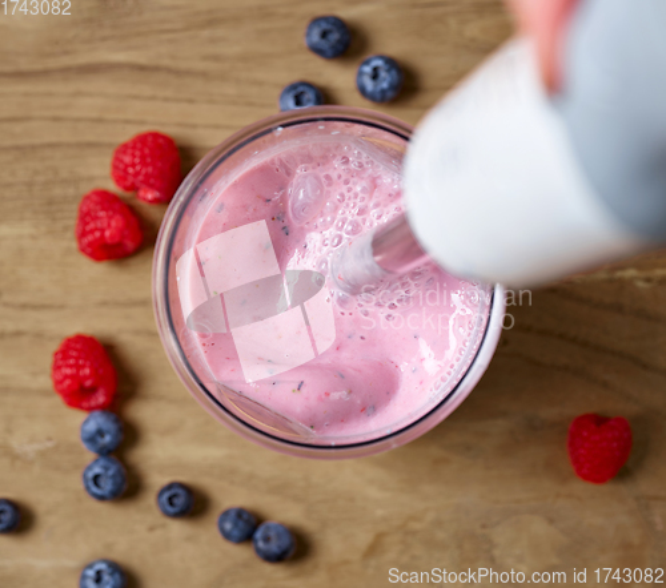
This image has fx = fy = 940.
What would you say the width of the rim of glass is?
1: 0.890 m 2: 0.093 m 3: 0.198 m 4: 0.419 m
2

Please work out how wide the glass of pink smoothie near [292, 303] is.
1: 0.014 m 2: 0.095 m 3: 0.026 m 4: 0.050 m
2

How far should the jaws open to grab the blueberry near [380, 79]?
0.014 m

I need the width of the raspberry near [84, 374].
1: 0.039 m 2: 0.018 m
2

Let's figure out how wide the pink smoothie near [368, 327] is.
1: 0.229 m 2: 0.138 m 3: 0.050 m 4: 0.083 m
4

